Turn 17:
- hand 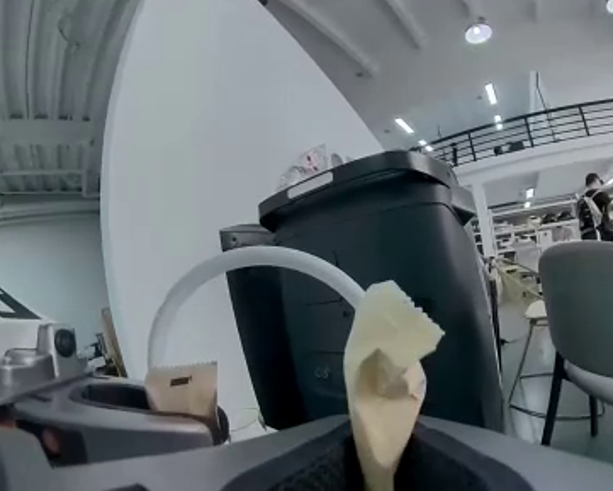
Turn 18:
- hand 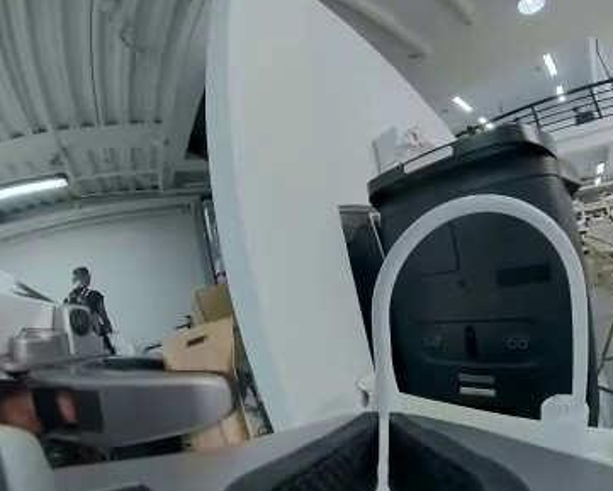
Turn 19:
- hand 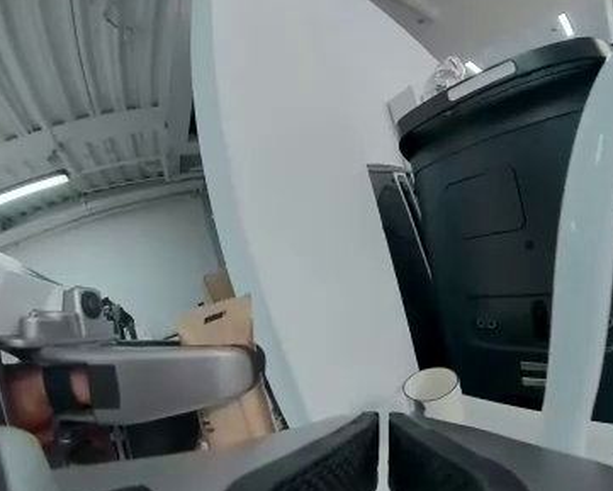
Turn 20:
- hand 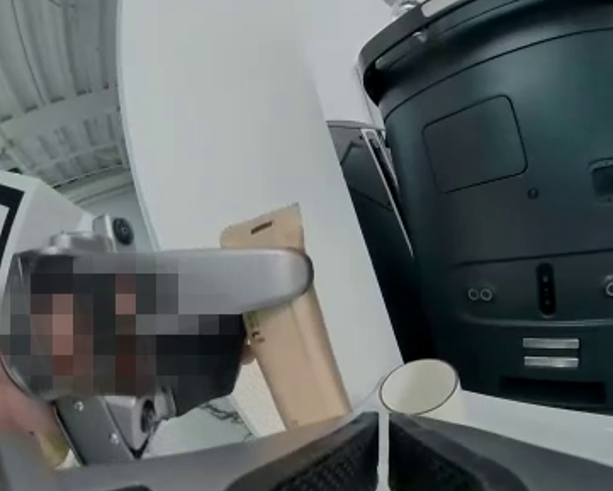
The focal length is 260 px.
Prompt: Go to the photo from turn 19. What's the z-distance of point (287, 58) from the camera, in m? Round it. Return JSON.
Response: {"answer_m": 0.4}

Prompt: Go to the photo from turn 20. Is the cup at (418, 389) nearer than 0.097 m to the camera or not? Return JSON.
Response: {"answer": false}

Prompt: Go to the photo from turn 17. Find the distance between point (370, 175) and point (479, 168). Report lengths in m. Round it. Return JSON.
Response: {"answer_m": 5.4}

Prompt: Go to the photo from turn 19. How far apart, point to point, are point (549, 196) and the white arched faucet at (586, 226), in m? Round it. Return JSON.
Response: {"answer_m": 0.4}

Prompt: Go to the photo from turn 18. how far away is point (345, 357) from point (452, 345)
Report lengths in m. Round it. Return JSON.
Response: {"answer_m": 0.3}

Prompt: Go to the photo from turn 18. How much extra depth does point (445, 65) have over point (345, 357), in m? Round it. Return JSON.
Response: {"answer_m": 3.8}

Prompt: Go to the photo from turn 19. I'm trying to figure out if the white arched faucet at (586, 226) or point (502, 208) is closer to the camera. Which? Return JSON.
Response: {"answer": "white arched faucet at (586, 226)"}

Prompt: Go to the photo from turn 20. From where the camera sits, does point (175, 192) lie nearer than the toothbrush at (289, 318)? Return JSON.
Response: {"answer": false}

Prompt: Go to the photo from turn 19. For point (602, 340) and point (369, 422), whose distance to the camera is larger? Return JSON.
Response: {"answer": "point (369, 422)"}

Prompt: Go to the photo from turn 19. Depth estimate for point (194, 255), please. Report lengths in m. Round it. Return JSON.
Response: {"answer_m": 3.3}

